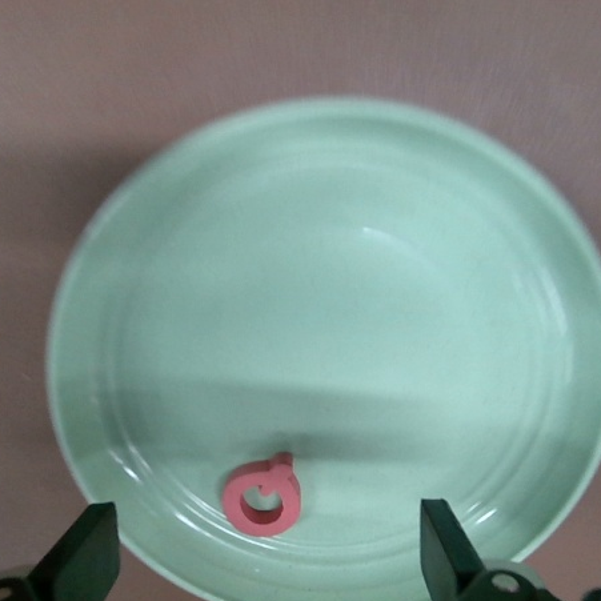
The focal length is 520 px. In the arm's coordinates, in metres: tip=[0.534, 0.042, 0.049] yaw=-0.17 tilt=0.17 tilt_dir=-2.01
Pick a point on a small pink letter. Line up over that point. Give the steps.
Small pink letter: at (263, 495)
Spot straight below the gripper: (280, 438)
Gap right in the picture: about -0.007 m
Gap up in the picture: about -0.022 m
Picture right, in the arm's axes = (cos(yaw), sin(yaw)) = (cos(-0.17), sin(-0.17)) = (0.986, -0.169)
Picture up, in the arm's axes = (-sin(yaw), cos(yaw)) = (0.169, 0.986)
Move = gap right * picture right + gap up * picture up = -0.007 * (0.986, -0.169) + (-0.022) * (0.169, 0.986) = (-0.011, -0.021) m
Target = tip + move = (0.534, 0.042) + (-0.011, -0.021) = (0.523, 0.021) m
Length of the move = sqrt((-0.011)^2 + (-0.021)^2) = 0.024 m
Lined up before the move (within 0.02 m)? 0.024 >= 0.02, so no
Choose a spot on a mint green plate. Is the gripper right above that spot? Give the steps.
Mint green plate: at (405, 212)
Spot straight below the gripper: (280, 438)
Gap right in the picture: about 0.046 m
Gap up in the picture: about 0.089 m
Picture right, in the arm's axes = (cos(yaw), sin(yaw)) = (cos(-0.17), sin(-0.17)) = (0.986, -0.169)
Picture up, in the arm's axes = (-sin(yaw), cos(yaw)) = (0.169, 0.986)
Move = gap right * picture right + gap up * picture up = 0.046 * (0.986, -0.169) + 0.089 * (0.169, 0.986) = (0.060, 0.080) m
Target = tip + move = (0.534, 0.042) + (0.060, 0.080) = (0.594, 0.122) m
Length of the move = sqrt(0.060^2 + 0.080^2) = 0.100 m
Lined up (within 0.02 m)? 0.100 >= 0.02, so no
